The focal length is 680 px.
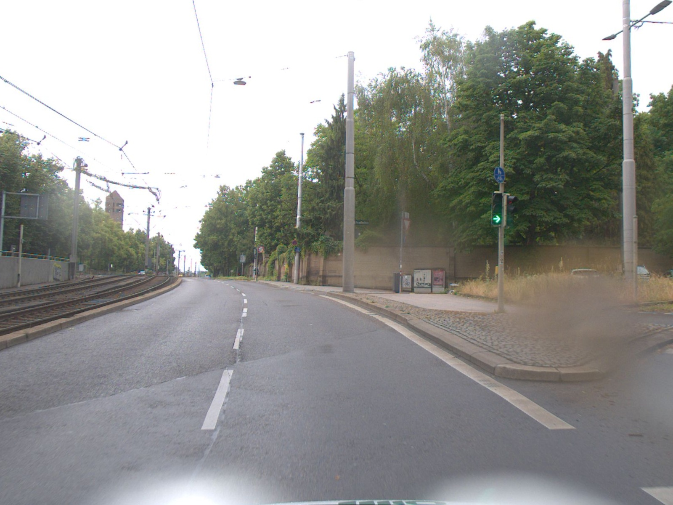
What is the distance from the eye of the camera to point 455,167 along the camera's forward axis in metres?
41.7

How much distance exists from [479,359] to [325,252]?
37057 mm

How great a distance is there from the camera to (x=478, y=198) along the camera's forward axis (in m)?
38.3

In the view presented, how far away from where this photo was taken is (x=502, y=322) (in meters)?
12.7

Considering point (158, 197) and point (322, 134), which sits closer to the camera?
point (158, 197)

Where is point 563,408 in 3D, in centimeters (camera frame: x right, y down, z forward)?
(221, 145, 656)

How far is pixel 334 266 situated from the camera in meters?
46.1

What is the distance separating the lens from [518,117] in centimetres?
3763

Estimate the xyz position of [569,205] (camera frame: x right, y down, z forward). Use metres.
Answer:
(12.99, -2.51, 37.45)

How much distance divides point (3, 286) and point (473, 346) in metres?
26.0

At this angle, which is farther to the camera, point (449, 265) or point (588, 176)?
point (449, 265)

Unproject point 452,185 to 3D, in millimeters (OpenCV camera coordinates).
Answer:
(6953, -3828, 40502)

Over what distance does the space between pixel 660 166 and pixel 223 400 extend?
55.1 metres

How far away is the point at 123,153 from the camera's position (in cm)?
2835

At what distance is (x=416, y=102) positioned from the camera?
4261cm

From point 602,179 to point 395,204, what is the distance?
14574mm

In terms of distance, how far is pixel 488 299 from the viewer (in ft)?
76.4

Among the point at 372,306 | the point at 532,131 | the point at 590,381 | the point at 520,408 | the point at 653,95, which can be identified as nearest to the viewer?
the point at 520,408

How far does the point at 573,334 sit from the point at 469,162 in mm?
30448

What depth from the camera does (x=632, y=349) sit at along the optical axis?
9373mm

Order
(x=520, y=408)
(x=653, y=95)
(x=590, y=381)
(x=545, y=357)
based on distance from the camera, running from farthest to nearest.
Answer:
(x=653, y=95) → (x=545, y=357) → (x=590, y=381) → (x=520, y=408)

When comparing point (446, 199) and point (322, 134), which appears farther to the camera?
point (322, 134)

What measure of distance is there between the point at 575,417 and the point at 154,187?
38.9m
